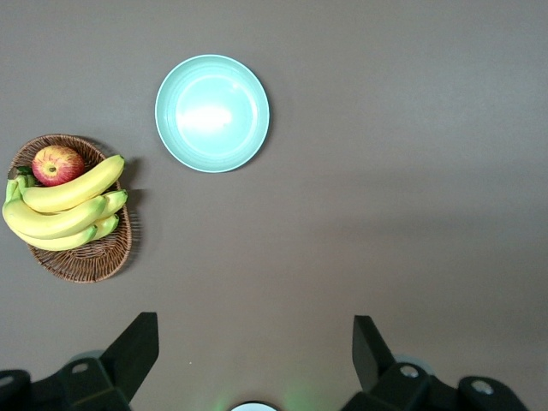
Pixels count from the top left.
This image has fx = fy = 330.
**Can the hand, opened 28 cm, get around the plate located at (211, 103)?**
yes

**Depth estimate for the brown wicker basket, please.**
64.4 cm

